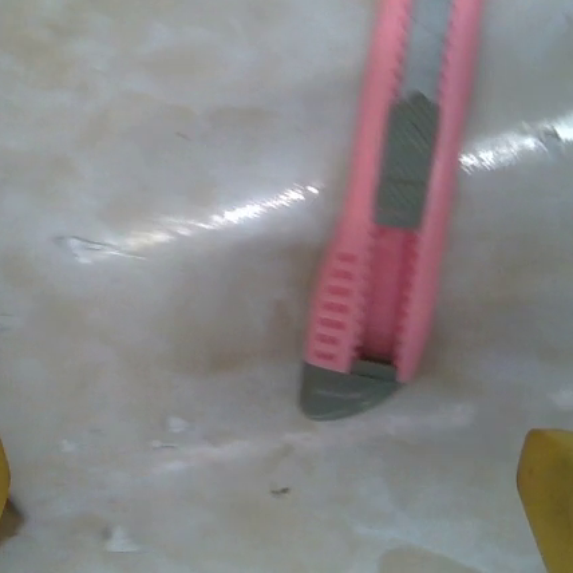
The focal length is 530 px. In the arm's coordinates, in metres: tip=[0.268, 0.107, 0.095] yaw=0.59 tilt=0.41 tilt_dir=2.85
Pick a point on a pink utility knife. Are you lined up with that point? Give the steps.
Pink utility knife: pixel (400, 158)
Going straight down, the gripper lands at: (320, 345)
Gap right in the picture ≈ 0.022 m
Gap up in the picture ≈ 0.055 m
Picture right, in the arm's axes = (cos(yaw), sin(yaw)) = (cos(0.59), sin(0.59)) = (0.831, 0.556)
Picture up, in the arm's axes = (-sin(yaw), cos(yaw)) = (-0.556, 0.831)
Move = gap right * picture right + gap up * picture up = 0.022 * (0.831, 0.556) + 0.055 * (-0.556, 0.831) = (-0.012, 0.058) m
Target = tip + move = (0.268, 0.107) + (-0.012, 0.058) = (0.256, 0.165) m
Length of the move = sqrt((-0.012)^2 + 0.058^2) = 0.059 m
Lined up (within 0.02 m)? 0.059 >= 0.02, so no
